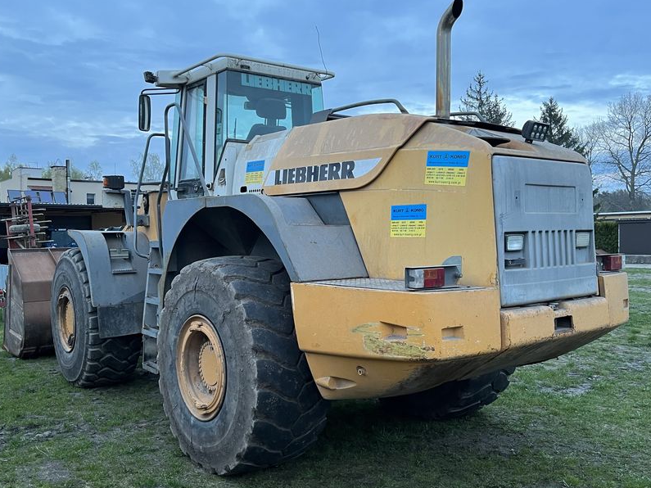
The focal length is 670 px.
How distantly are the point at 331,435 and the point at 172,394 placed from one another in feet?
3.97

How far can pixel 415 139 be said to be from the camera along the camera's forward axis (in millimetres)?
3774

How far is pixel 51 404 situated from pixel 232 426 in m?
2.73

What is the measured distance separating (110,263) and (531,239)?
389 cm

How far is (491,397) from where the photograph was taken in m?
5.20

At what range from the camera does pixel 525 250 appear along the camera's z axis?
12.0 ft

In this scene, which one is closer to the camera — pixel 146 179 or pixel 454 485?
pixel 454 485

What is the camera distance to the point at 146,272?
619 cm

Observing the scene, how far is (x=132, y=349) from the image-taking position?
6.32 metres

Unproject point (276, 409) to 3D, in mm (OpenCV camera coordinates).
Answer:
(-273, 921, 3703)

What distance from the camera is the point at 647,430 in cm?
516

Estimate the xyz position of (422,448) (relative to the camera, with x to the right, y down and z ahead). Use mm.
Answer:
(673, 1424, 4668)

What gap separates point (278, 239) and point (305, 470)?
1516 millimetres

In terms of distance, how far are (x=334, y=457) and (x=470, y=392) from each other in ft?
3.93

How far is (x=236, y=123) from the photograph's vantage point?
5286 millimetres

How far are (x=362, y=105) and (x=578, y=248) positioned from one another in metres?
1.68

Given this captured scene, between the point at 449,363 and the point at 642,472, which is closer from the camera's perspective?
the point at 449,363

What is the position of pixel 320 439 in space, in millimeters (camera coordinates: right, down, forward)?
(-36, 1404, 4798)

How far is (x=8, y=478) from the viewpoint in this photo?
13.4ft

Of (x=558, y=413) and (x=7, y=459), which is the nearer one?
(x=7, y=459)

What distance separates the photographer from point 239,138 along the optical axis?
17.1 ft

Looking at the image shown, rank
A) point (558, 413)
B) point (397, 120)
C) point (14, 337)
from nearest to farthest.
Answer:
point (397, 120)
point (558, 413)
point (14, 337)

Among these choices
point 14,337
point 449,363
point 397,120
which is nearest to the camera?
point 449,363
